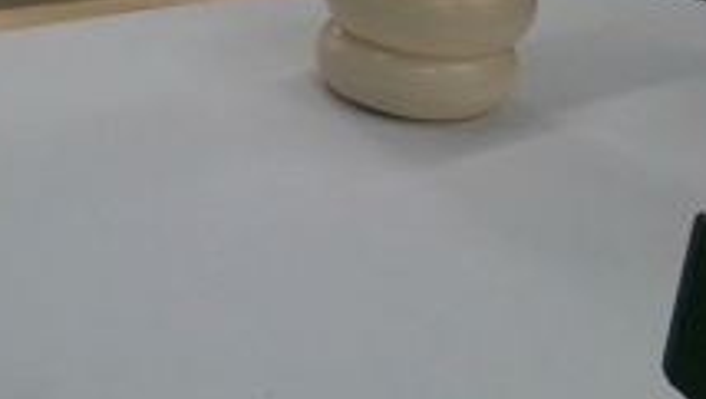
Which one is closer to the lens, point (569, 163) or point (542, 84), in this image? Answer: point (569, 163)
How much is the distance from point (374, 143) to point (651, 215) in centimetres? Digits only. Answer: 11.9
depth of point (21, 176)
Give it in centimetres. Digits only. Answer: 27.2
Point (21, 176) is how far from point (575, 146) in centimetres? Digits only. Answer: 25.7
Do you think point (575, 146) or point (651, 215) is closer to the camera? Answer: point (651, 215)
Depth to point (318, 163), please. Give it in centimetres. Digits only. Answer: 31.6
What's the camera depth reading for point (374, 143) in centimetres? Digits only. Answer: 34.0
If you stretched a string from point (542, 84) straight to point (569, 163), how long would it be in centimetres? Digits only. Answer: 10.1
